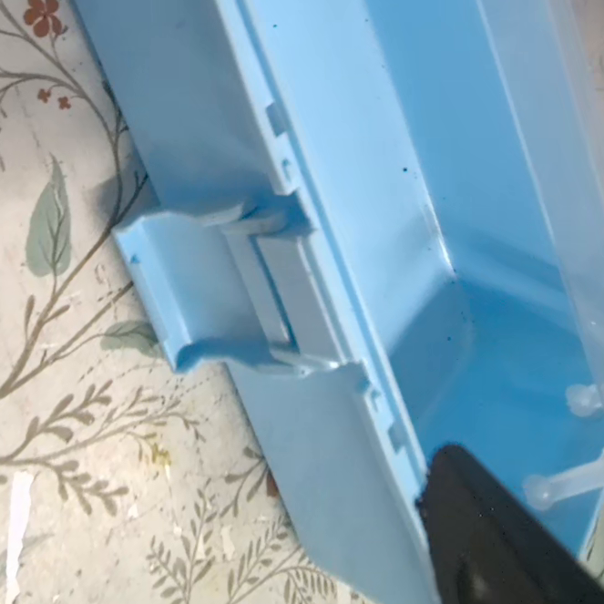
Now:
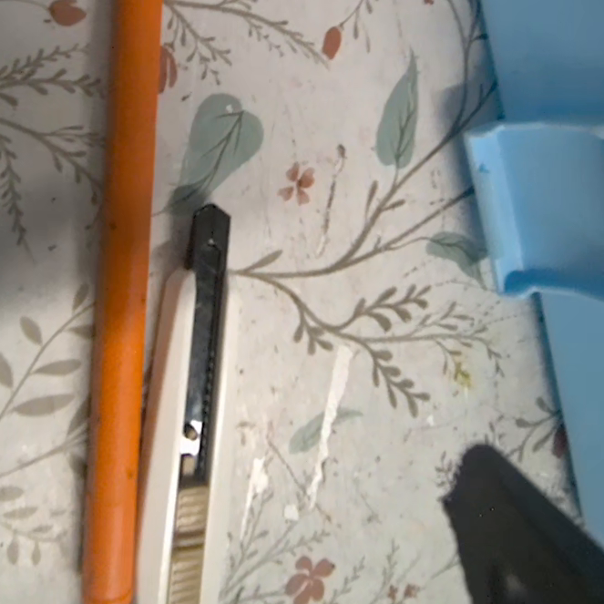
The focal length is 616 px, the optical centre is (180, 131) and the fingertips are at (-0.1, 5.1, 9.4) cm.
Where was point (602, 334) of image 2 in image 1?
[267, 387]
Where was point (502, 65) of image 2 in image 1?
[143, 155]
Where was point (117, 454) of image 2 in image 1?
out of view
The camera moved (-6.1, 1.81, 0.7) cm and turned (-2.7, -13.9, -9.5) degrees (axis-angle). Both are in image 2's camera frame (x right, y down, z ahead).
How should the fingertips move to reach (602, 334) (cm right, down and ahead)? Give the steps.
Match in image 1: (267, 387)
Lens distortion: small
Corrected for the turn = (267, 387) rotated by (2.7, 13.9, 9.5) degrees = (380, 391)
Disparity in x = 380 - 602 = -222 px
Pixels from centre = 380 - 180 = 200 px
Depth = (focal length · move right - pixels from centre · move ahead) / disparity = (616 · (-6.1) - 200 · 0.7) / (-222) = (-3757.6 - 140) / (-222) = -3897.6 / (-222) = 17.6 cm
Right of the camera ≈ 12.1 cm
Down from the camera ≈ 5.4 cm
Offset = (right, down, depth) - fingertips = (12.1, 5.4, 17.6) - (-0.1, 5.1, 9.4) = (12.2, 0.3, 8.2) cm
If I closed now, would that point be between the fingertips? no
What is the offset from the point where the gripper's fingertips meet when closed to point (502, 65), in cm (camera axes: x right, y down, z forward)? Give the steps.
Match in image 1: (143, 155)
Lens distortion: small
Corrected for the turn = (143, 155) rotated by (2.7, 13.9, 9.5) degrees = (292, 132)
Disparity in x = 292 - 502 = -210 px
Pixels from centre = 292 - 180 = 112 px
Depth = (focal length · move right - pixels from centre · move ahead) / disparity = (616 · (-6.1) - 112 · 0.7) / (-210) = (-3757.6 - 78.4) / (-210) = -3836 / (-210) = 18.3 cm
Right of the camera = (x - centre x) · depth / focal length = (502 - 180) · 18.3 / 616 = 9.6 cm
Down from the camera = (y - centre y) · depth / focal length = (65 - 131) · 18.3 / 616 = -2.0 cm
Offset = (right, down, depth) - fingertips = (9.6, -2.0, 18.3) - (-0.1, 5.1, 9.4) = (9.7, -7.1, 8.9) cm
If I closed now, would that point be between the fingertips? no
